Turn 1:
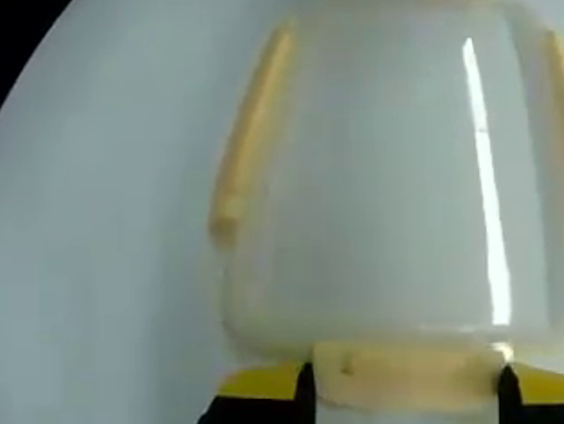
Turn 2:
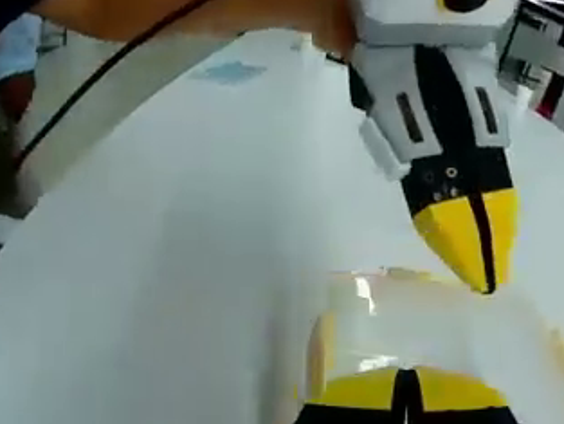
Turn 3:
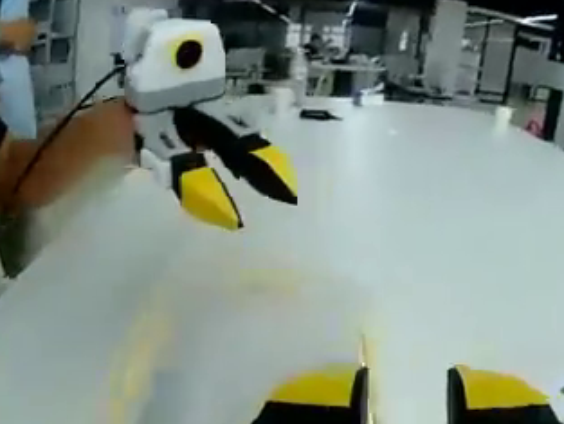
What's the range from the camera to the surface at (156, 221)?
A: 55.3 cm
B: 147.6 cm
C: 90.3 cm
A: 55.3 cm

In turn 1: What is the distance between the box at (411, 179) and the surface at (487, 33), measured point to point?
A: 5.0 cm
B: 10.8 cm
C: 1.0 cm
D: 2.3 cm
B: 10.8 cm

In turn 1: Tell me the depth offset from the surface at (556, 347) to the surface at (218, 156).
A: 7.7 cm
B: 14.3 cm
A: 7.7 cm

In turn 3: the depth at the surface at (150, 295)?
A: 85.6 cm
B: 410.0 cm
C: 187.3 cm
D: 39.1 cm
D: 39.1 cm

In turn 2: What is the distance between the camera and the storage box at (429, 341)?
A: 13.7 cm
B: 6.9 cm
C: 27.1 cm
C: 27.1 cm

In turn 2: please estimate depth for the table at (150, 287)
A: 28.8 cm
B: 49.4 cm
A: 28.8 cm

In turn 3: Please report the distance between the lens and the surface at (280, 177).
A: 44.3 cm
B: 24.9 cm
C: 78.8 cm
B: 24.9 cm

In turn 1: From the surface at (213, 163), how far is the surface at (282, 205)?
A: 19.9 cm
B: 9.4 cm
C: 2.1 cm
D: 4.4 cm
D: 4.4 cm

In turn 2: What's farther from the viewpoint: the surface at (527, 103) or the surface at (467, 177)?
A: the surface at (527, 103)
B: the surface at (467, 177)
A: the surface at (527, 103)

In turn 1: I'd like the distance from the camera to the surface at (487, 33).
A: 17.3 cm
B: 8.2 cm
A: 17.3 cm

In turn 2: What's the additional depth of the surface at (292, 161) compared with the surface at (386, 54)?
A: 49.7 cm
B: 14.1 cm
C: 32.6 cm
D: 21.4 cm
C: 32.6 cm

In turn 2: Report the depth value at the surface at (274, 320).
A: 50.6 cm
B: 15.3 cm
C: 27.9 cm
C: 27.9 cm

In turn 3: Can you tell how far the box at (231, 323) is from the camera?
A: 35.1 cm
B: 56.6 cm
A: 35.1 cm

